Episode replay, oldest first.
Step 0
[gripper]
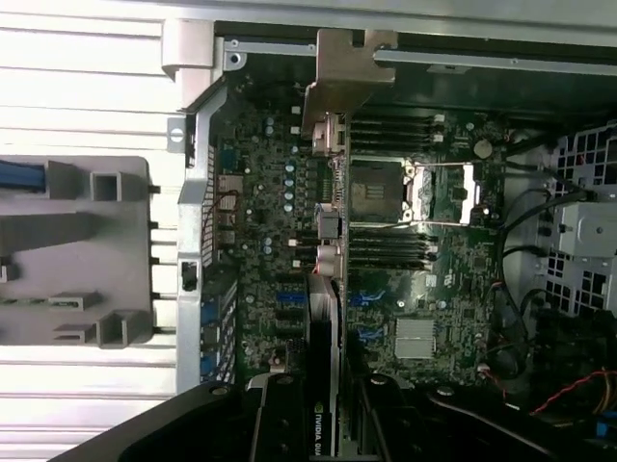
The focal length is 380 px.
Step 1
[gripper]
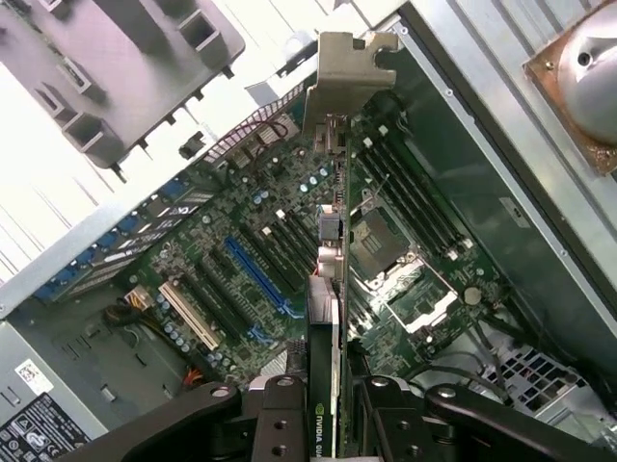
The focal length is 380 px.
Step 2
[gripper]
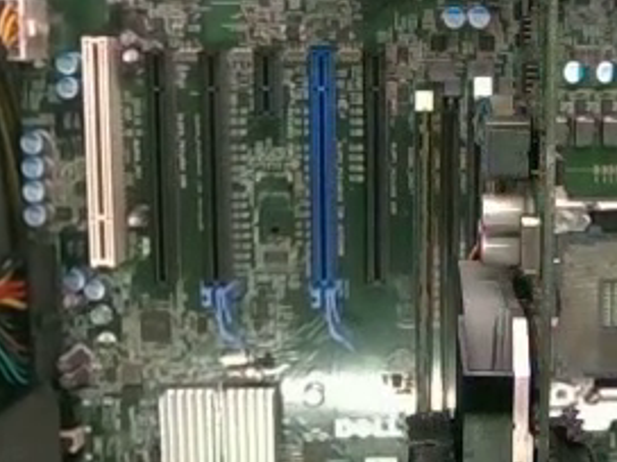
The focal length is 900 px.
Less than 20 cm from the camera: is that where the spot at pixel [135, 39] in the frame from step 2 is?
nope

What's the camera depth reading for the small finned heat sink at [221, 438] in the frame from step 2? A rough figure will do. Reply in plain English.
Estimated at 37 cm.

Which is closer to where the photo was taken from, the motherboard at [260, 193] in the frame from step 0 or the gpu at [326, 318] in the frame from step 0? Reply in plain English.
The gpu is closer.

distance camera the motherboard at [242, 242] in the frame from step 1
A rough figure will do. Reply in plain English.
The camera is 40 cm from the motherboard at [242, 242] in the frame from step 1.

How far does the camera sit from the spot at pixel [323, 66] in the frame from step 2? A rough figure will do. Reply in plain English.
I'd estimate 34 cm.

